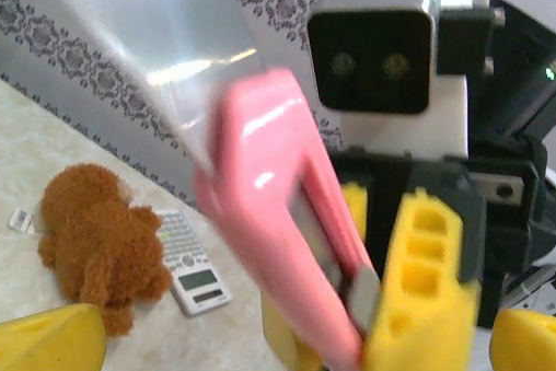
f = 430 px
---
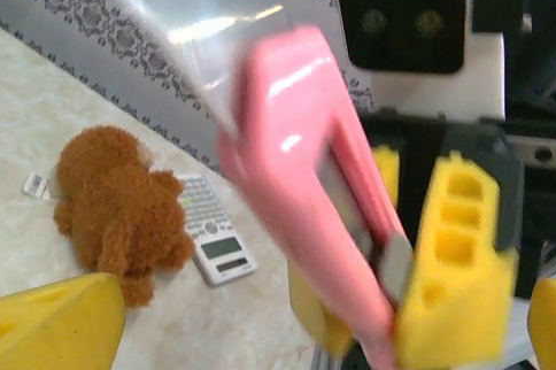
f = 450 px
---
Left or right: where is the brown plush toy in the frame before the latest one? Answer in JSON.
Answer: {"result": "left"}
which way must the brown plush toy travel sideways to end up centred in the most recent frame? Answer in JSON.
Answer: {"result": "right"}
